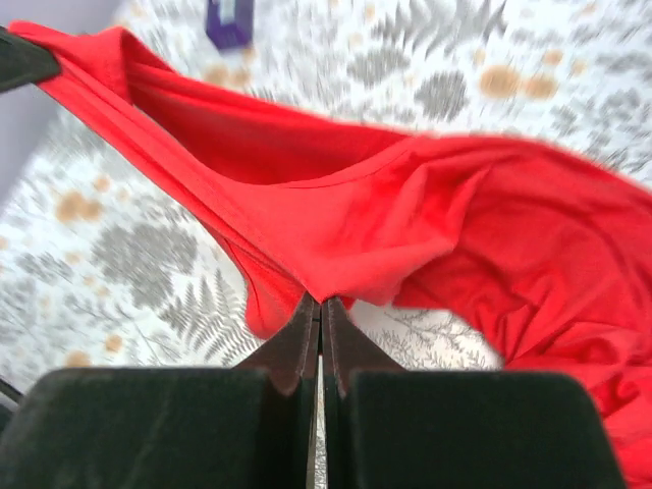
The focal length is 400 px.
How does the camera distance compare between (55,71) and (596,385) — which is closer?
(55,71)

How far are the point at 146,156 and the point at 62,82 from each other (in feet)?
0.236

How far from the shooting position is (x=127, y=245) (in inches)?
19.49

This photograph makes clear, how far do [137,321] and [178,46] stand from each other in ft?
1.296

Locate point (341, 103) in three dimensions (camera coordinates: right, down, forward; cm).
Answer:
(1.8, -17.1, 47.0)

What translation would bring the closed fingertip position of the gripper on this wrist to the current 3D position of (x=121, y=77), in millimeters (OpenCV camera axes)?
(-109, -111, 64)

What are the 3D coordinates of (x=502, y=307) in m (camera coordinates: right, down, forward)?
(0.151, 0.050, 0.340)

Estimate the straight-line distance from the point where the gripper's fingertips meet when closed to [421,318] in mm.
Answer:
249

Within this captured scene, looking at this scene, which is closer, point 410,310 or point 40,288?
point 410,310

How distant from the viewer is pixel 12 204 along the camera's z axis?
22.62 inches

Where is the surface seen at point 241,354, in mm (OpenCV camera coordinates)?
(-87, 108, 413)

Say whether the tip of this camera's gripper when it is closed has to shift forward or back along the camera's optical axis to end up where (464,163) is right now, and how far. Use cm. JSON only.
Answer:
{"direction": "forward", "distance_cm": 16.2}

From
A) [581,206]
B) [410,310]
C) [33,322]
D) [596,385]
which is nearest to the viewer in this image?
[596,385]

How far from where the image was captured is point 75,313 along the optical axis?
487 mm

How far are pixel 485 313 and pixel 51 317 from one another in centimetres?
50.5

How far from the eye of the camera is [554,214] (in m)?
0.327

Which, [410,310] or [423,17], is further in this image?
[423,17]

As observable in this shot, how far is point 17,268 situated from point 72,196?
0.396 ft

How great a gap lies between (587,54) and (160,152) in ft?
1.439

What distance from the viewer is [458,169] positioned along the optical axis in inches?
12.30

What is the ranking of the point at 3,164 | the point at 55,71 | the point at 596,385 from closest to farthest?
1. the point at 55,71
2. the point at 596,385
3. the point at 3,164

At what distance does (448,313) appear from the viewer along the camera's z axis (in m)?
0.371

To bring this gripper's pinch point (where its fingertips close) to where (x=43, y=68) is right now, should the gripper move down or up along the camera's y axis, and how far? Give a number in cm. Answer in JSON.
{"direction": "up", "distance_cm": 11.2}

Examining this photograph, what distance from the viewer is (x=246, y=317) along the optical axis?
0.420 meters

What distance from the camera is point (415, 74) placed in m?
0.455

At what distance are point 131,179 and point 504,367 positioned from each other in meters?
0.488

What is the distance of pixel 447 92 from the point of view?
43.7cm
